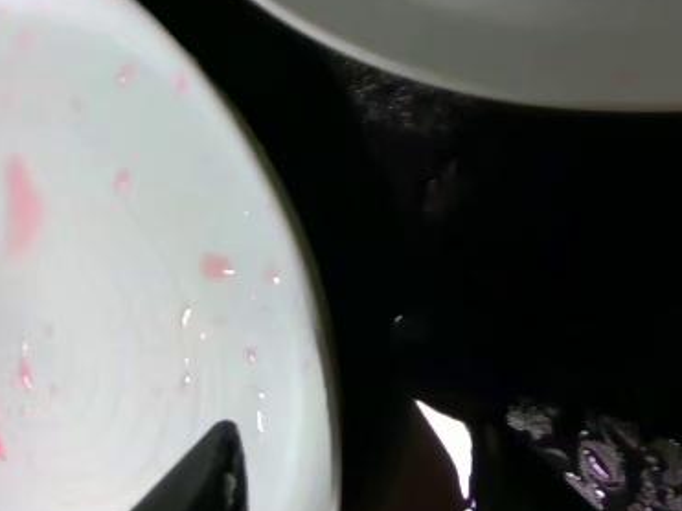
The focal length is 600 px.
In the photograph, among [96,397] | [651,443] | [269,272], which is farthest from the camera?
[96,397]

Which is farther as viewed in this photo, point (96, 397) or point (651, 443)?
point (96, 397)

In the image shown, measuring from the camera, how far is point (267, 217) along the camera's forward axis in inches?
4.47

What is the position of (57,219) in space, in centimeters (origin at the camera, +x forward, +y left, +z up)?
(13.7, 6.5, 0.8)

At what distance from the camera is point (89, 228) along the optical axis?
13.3 centimetres

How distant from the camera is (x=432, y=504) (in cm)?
11.3

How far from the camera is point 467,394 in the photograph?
107mm

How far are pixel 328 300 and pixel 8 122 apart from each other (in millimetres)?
88

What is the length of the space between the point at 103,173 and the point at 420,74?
7.5cm

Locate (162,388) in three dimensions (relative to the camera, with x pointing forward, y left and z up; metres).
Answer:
(0.133, 0.040, -0.030)

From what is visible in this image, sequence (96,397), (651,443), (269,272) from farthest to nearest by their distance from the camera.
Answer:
(96,397) → (269,272) → (651,443)

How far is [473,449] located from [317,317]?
3.7 cm

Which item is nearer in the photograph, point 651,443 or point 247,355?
point 651,443

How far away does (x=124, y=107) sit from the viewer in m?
0.123

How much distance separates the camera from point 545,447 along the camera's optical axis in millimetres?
103

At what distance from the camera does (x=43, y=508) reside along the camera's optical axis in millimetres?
158

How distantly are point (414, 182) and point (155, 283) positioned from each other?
0.201 feet

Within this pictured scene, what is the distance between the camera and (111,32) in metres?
0.120

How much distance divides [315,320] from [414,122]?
41mm

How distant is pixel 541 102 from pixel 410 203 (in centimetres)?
2.7

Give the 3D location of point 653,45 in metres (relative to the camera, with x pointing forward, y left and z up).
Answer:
(0.086, -0.045, 0.031)

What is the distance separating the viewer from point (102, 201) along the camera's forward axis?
130 millimetres
